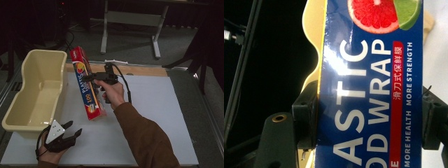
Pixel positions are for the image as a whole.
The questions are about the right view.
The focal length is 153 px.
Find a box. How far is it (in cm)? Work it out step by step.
Location: (371, 84)
Edges: (319, 83), (421, 84)
Apparent size = sqrt((421 - 319)**2 + (84 - 83)**2) = 102 px
Actual size ~ 5.2 cm
Depth = focal length * actual size / apparent size = 153 * 5.2 / 102 = 7.8 cm
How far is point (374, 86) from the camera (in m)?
0.077
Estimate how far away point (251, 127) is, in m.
0.971
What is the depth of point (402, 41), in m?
0.080
